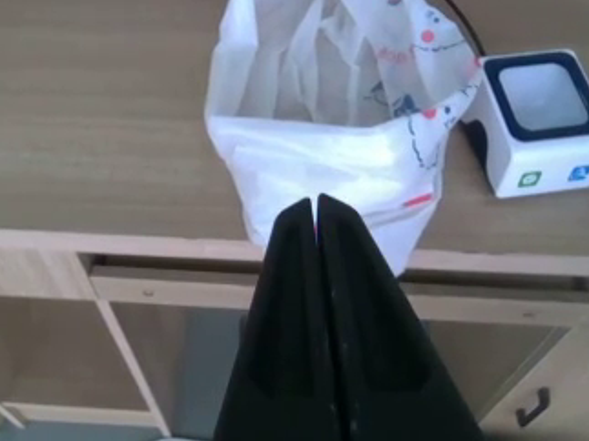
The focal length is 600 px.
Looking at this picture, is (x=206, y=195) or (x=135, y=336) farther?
(x=135, y=336)

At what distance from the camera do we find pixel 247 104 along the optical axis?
47.4 centimetres

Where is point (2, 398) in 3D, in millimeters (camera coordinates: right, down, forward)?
(-423, 257, 830)

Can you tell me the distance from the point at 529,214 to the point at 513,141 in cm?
6.0

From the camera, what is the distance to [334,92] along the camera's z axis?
0.50 m

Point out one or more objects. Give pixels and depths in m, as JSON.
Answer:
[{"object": "bag", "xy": [338, 88], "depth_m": 0.507}, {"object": "scanner", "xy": [547, 121], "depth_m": 0.431}]

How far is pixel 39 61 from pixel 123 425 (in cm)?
62.9

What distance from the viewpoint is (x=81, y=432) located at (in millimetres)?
922

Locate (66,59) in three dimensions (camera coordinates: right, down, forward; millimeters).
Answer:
(-202, -143, 522)

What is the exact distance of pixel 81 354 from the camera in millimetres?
895

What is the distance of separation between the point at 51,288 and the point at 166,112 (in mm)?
182

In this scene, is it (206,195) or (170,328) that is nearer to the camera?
(206,195)

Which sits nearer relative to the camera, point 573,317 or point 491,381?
point 573,317

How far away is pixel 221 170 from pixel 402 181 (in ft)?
0.49

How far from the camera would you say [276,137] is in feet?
1.23

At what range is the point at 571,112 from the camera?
17.16 inches

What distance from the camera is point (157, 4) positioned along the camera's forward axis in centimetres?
57.3

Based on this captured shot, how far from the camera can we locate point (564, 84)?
44.8 centimetres
